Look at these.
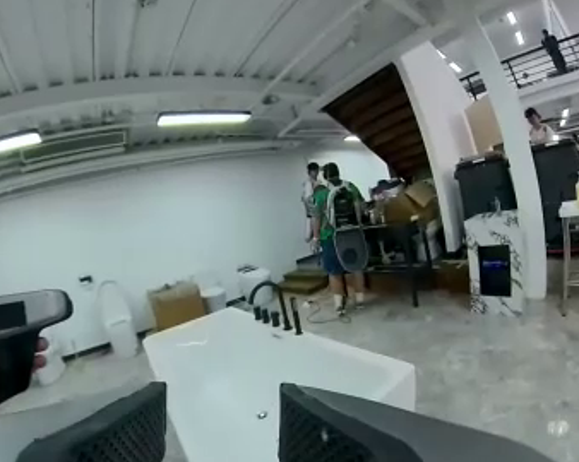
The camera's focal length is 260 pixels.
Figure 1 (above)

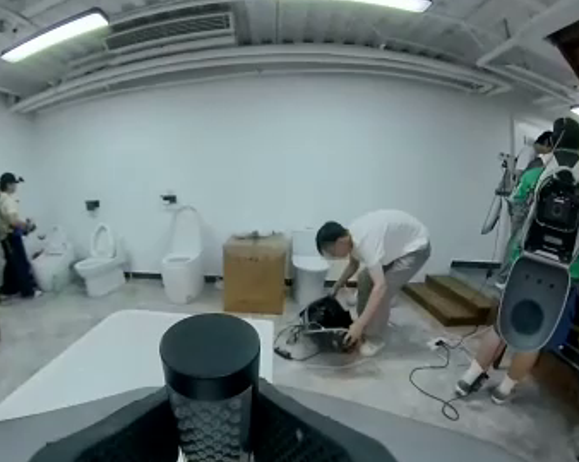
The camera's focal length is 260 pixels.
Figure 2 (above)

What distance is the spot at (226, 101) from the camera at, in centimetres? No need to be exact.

287 cm

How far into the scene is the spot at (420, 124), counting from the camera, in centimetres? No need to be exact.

307 cm

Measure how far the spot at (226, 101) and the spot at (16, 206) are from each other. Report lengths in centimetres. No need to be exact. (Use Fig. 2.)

272 cm

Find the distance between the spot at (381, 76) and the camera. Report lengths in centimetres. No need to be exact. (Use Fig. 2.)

298 cm

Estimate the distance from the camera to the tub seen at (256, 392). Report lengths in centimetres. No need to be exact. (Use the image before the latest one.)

144 cm

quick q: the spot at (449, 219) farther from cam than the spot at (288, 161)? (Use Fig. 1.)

nope

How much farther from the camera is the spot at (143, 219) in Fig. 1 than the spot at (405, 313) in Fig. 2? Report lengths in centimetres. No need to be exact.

88 cm

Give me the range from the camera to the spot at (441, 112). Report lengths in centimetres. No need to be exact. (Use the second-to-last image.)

324 cm

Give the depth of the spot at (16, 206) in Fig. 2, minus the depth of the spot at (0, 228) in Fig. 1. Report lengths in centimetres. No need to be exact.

-32 cm

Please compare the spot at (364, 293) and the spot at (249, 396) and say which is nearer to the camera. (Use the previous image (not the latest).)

the spot at (249, 396)

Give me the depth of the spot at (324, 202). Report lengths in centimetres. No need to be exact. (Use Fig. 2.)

310 cm

